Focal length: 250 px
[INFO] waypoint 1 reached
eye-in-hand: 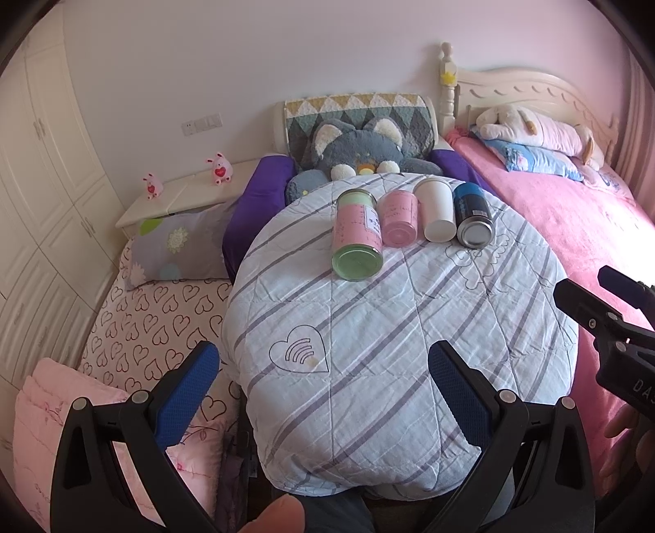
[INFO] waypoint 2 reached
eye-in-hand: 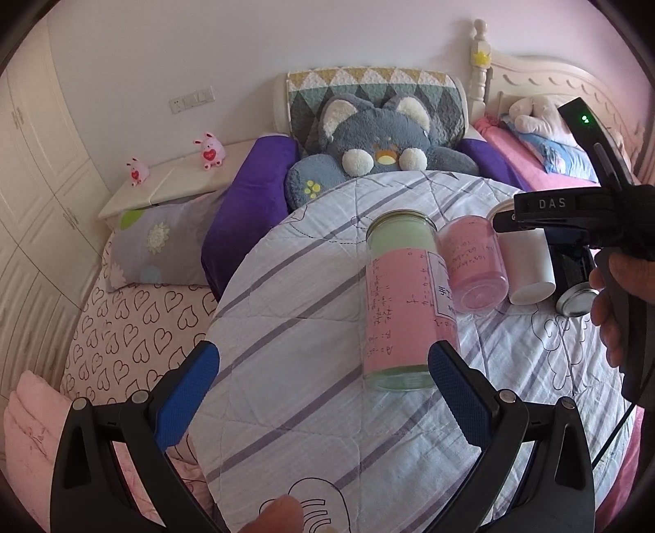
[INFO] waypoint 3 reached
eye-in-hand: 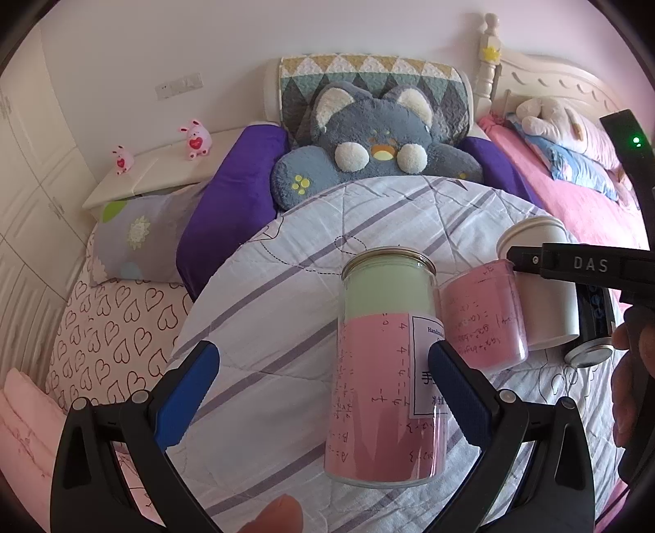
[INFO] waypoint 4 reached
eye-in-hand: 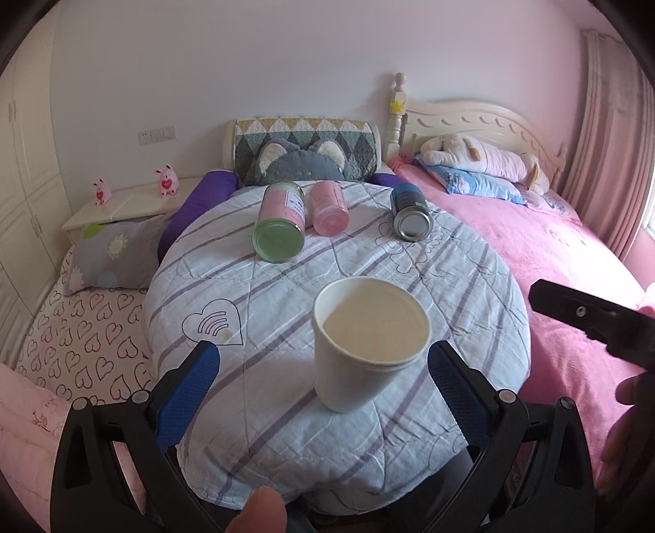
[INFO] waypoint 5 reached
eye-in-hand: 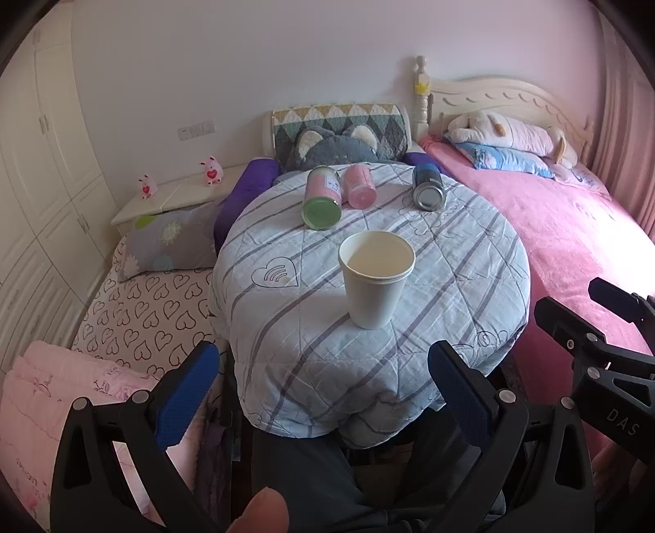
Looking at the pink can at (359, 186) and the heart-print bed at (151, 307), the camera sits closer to the pink can.
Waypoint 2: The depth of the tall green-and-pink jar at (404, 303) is 15 centimetres.
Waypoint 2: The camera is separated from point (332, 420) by 16 centimetres.
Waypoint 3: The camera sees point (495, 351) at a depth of 12 centimetres.
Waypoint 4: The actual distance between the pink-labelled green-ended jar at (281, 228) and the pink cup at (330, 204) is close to 9 centimetres.
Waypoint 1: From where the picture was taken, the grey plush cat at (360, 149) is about 90 centimetres away.
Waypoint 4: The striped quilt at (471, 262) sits 35 centimetres from the camera.
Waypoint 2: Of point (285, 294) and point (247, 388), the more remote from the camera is point (285, 294).
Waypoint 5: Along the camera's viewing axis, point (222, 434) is 54 centimetres out.
